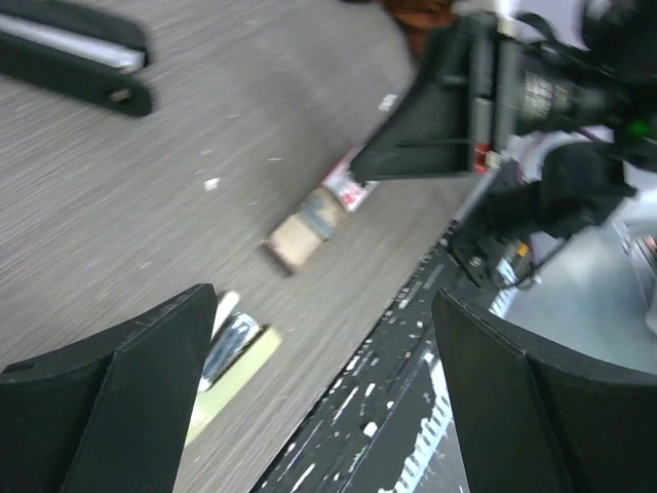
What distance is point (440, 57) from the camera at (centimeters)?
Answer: 26.1 cm
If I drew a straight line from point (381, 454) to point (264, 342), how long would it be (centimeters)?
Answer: 15.9 cm
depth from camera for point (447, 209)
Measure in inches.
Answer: 18.5 in
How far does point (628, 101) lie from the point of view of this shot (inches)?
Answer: 11.2 in
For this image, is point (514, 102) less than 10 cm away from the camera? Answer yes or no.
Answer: no
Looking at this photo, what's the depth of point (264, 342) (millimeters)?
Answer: 294 mm
